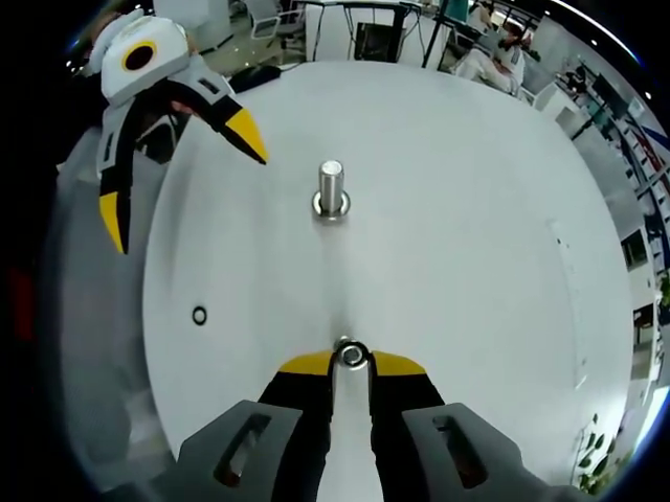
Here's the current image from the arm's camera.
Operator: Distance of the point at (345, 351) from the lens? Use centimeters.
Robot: Depth: 13 cm.
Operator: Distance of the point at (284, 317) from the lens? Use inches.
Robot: Estimated at 7 in.
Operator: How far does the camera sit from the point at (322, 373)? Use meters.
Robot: Its depth is about 0.08 m.
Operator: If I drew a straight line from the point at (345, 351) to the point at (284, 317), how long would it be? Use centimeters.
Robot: My estimate is 8 cm.
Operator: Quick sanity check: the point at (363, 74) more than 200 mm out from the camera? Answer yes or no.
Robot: Yes
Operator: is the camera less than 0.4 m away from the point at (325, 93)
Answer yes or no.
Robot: Yes
